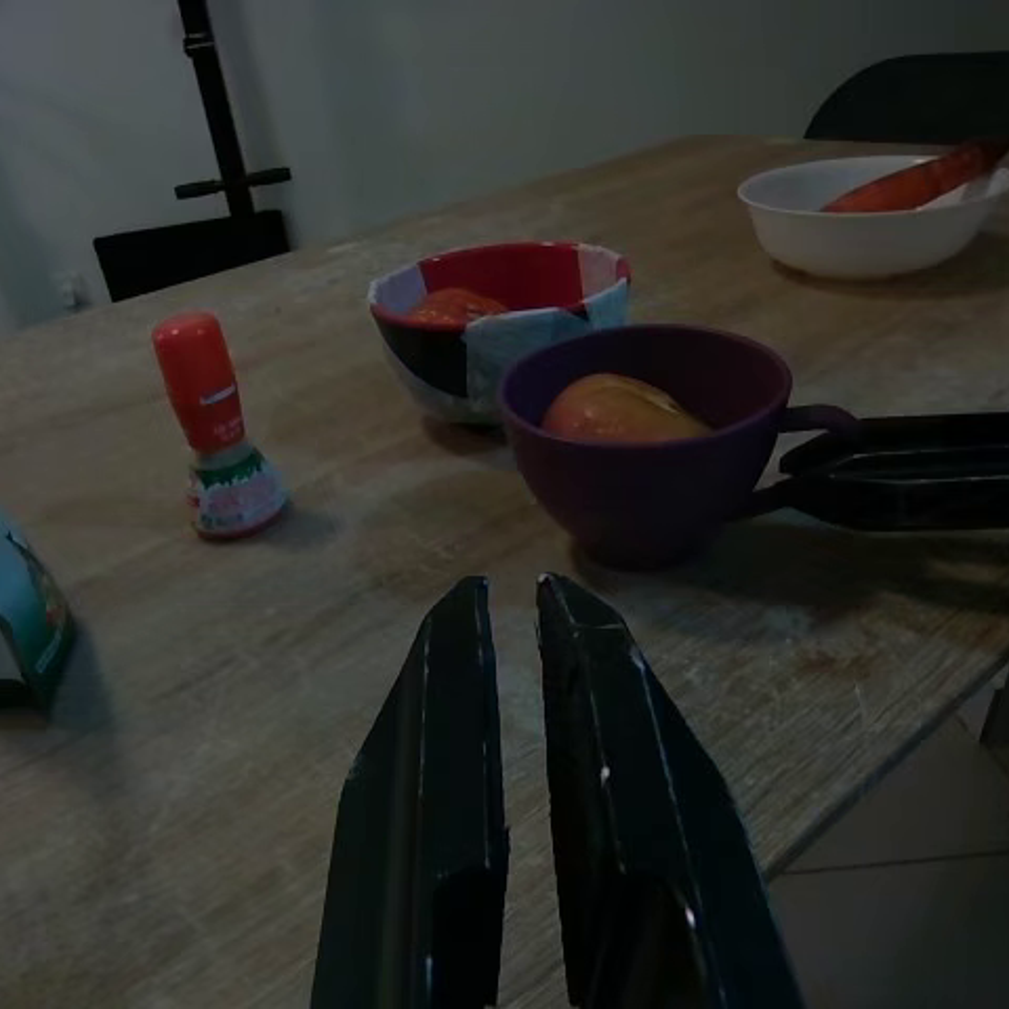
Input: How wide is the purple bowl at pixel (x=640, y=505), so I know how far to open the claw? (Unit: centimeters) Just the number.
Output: 9.8
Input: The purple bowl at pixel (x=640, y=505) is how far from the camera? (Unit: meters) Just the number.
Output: 0.277
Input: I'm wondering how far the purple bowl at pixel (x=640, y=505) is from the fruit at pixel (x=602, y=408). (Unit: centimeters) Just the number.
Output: 4.2
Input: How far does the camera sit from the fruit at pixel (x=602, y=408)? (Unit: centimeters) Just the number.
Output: 30.0
